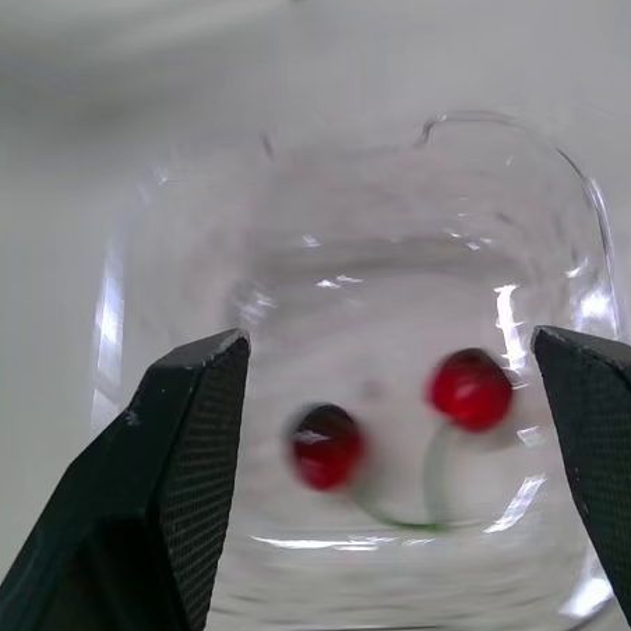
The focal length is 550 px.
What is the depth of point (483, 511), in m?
0.203
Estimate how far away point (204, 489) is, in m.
0.073
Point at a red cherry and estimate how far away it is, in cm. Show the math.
Location: (472, 391)
Edges: (442, 361), (500, 420)
Span in the image = √((500 − 442)² + (420 − 361)²) = 83 px
Actual span ≈ 2.9 cm
Distance from the camera = focal length × actual span / span in the image = 550 × 2.9 / 83 = 19.2 cm
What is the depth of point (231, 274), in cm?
24.5
